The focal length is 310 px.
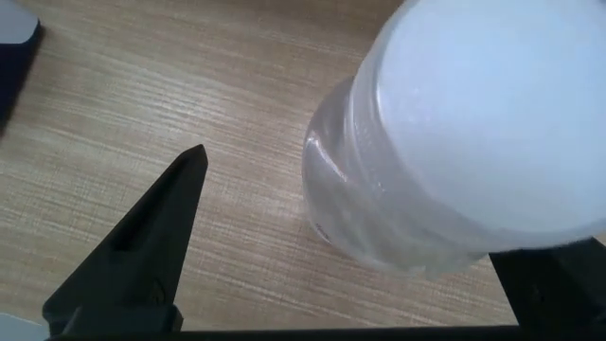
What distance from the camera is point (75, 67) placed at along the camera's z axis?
25.7cm

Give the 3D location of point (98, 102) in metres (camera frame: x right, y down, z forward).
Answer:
(-0.166, -0.055, 0.251)

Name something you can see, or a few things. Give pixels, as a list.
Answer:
- bottle (454, 142)

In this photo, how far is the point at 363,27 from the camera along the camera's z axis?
0.859ft

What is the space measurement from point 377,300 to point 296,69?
189 mm

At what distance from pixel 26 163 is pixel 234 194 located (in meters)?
0.168

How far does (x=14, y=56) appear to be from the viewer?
0.237m

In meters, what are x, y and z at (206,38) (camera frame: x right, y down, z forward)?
(-0.081, -0.112, 0.261)

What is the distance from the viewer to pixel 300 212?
0.764ft

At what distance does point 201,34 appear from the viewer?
26.2cm

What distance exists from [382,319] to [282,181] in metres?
0.123

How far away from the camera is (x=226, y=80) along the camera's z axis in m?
0.253

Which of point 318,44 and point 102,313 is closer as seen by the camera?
point 102,313

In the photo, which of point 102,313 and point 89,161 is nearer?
point 102,313

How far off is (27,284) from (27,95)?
15.0 centimetres

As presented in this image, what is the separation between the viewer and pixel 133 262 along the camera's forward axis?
72 millimetres

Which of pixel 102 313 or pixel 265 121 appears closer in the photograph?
pixel 102 313

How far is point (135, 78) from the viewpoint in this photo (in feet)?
0.834
